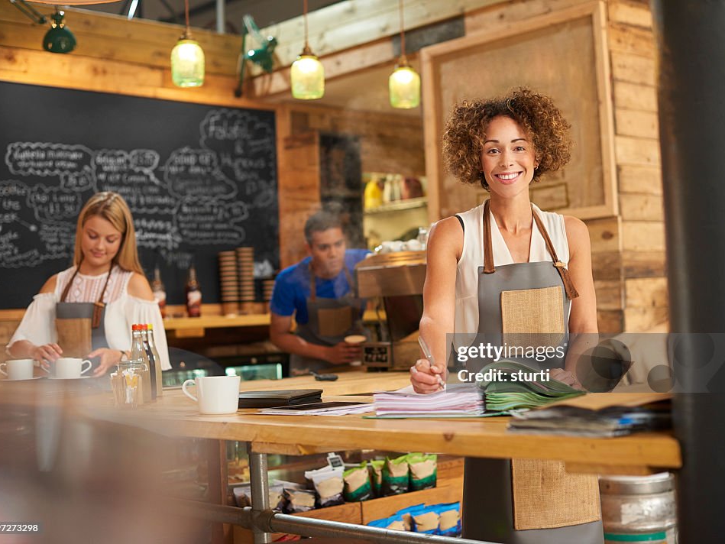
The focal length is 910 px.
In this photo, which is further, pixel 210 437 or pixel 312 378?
pixel 312 378

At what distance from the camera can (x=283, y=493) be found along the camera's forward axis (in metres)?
3.09

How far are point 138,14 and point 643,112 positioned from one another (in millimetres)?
4490

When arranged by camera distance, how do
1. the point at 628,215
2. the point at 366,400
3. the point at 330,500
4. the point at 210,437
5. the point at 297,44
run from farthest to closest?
the point at 297,44 > the point at 628,215 > the point at 330,500 > the point at 366,400 > the point at 210,437

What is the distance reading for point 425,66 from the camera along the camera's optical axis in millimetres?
5564

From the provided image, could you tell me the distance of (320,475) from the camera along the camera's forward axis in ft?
10.2

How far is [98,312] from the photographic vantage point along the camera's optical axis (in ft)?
12.3

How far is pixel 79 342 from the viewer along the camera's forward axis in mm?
3738

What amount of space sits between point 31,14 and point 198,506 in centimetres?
467

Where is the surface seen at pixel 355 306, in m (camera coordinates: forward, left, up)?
(4.97, 0.04, -0.19)

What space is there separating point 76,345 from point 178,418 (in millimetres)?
2029

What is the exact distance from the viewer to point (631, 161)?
15.6 ft

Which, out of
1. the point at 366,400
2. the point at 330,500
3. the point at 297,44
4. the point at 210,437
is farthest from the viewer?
the point at 297,44

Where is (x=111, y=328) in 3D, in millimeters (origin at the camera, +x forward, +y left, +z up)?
(3747, 1026, -233)

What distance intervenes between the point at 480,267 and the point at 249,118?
5427 millimetres

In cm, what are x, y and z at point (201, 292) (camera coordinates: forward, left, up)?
(705, 124, -16)

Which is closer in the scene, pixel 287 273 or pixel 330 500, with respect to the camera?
pixel 330 500

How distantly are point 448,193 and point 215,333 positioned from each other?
7.91ft

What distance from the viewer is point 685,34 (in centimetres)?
124

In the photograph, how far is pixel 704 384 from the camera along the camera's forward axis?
46.7 inches

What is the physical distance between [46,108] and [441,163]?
9.62 ft

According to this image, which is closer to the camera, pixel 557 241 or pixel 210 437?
pixel 210 437

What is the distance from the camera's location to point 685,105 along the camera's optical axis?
1.23m
